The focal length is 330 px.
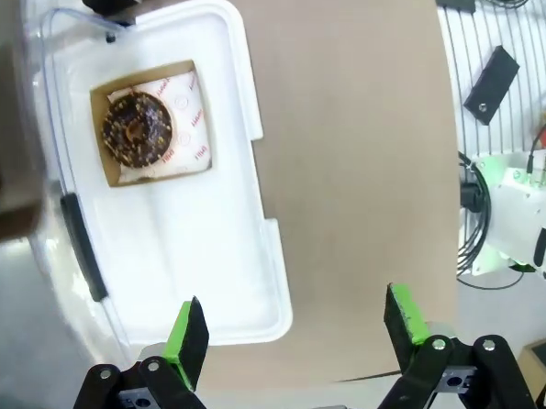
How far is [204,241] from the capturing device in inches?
16.91

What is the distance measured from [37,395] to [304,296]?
2.594 metres

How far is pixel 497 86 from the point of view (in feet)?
1.563

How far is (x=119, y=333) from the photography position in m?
0.471

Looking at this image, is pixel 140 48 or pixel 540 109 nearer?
pixel 140 48

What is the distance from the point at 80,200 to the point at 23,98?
178 millimetres

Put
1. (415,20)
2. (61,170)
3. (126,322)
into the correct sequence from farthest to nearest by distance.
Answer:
(126,322) > (61,170) > (415,20)

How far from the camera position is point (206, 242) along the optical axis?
0.430m

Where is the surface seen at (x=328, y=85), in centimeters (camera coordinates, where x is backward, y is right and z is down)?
(-37.7, 6.6, -14.1)

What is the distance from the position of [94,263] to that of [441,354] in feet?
0.807

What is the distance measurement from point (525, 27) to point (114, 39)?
2.358ft

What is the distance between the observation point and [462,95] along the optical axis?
1.657 feet

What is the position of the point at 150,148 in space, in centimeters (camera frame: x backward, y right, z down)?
(-37.0, -14.4, -6.6)

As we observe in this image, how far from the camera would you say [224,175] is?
0.405 m

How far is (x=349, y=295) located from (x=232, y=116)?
0.939ft

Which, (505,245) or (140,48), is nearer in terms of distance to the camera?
(140,48)

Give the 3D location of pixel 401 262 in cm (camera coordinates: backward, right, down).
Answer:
(-43.3, 17.7, 8.0)

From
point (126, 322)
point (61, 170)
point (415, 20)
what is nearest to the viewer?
point (415, 20)

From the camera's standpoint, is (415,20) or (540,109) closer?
(415,20)

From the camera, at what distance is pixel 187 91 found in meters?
0.376

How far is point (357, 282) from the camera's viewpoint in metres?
0.443

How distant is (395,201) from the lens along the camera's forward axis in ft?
1.348

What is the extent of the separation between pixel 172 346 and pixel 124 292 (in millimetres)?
409
